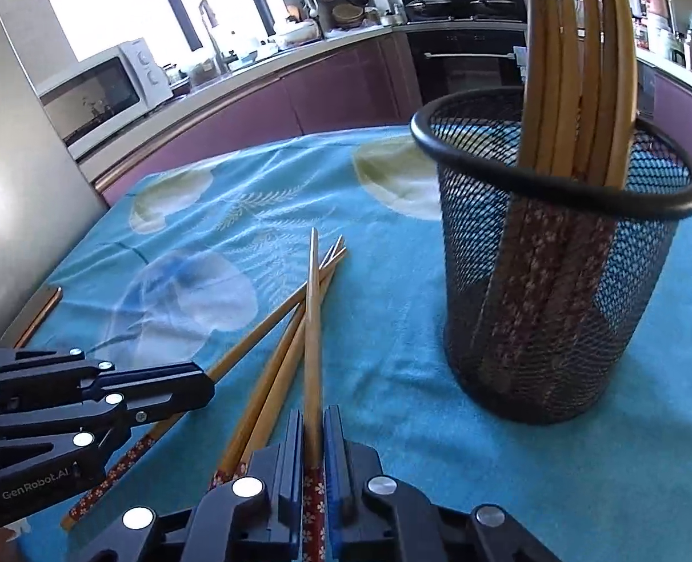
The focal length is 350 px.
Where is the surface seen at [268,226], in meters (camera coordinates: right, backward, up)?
(-0.057, -0.258, 0.042)

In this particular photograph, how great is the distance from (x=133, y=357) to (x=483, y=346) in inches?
7.82

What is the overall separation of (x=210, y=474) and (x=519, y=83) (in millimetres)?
2402

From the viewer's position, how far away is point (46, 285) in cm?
31.2

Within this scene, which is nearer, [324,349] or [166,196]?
[324,349]

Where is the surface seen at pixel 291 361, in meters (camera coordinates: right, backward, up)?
(-0.024, -0.153, -0.036)

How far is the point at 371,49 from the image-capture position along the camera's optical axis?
5.467 ft

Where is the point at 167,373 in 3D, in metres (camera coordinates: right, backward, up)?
(-0.081, -0.141, -0.041)

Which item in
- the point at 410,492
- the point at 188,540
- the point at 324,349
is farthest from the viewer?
the point at 324,349

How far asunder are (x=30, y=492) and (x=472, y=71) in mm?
2442

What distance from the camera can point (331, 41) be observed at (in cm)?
125.6

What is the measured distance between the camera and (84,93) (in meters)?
0.608

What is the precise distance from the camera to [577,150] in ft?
0.305

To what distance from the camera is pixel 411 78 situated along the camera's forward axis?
200.8 centimetres

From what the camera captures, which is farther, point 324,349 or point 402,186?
point 402,186

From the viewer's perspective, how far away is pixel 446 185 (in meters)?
0.099

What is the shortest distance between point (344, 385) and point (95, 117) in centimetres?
94.1

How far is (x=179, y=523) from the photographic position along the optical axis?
0.199ft

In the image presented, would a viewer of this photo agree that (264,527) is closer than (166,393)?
Yes

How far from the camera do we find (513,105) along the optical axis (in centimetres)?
11.1

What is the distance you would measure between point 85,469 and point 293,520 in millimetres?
72

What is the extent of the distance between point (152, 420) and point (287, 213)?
184 mm

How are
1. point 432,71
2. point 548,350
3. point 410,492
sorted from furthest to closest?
1. point 432,71
2. point 548,350
3. point 410,492
